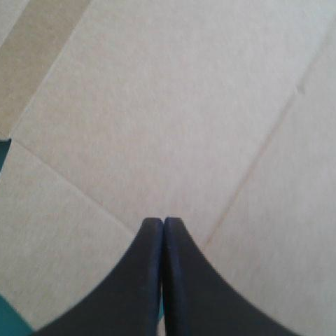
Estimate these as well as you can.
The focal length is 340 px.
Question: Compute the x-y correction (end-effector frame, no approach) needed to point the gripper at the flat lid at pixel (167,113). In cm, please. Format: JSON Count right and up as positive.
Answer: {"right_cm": 0.5, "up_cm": 0.7}

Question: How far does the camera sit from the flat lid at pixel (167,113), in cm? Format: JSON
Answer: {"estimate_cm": 26.7}

